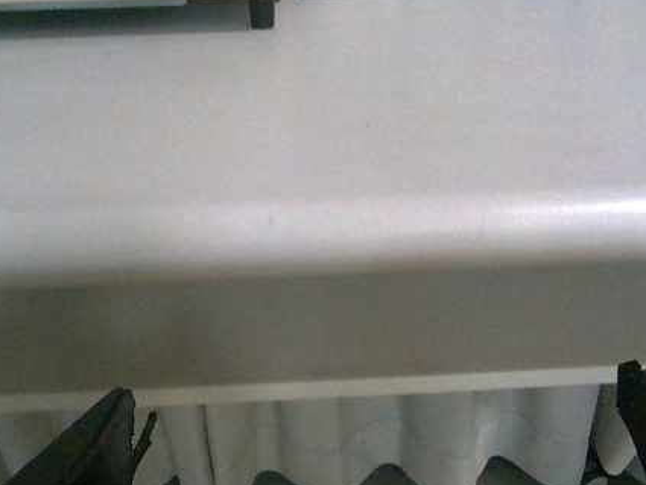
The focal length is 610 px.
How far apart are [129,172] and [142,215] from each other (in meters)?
0.038

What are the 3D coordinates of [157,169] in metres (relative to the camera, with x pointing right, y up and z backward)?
(-0.073, 0.032, -0.265)

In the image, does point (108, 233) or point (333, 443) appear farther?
point (333, 443)

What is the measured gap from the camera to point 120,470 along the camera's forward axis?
0.297 ft

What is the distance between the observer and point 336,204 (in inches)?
9.40

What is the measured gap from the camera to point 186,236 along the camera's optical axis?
23.4cm

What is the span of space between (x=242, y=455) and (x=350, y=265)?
0.643 metres

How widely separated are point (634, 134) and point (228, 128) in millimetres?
198

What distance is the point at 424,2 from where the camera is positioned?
555 millimetres

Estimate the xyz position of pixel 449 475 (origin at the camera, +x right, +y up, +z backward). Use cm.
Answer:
(17.2, -31.8, -82.1)

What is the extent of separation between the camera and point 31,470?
0.077 meters

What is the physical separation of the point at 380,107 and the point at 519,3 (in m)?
0.295

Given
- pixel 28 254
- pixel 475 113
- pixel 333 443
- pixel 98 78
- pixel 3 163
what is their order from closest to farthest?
1. pixel 28 254
2. pixel 3 163
3. pixel 475 113
4. pixel 98 78
5. pixel 333 443

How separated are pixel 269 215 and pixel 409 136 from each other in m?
0.096

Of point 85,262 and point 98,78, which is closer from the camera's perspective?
point 85,262

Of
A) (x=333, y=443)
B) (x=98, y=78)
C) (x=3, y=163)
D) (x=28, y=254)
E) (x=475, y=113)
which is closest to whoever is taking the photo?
(x=28, y=254)

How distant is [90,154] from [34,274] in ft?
0.233

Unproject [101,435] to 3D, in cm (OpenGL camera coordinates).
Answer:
(-3.1, -2.7, -8.4)

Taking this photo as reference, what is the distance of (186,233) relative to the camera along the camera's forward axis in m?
0.234

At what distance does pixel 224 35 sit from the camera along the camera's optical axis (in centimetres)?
46.9

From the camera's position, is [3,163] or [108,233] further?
[3,163]

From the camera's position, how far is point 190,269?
239mm

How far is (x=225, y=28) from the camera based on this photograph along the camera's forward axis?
48.7 centimetres
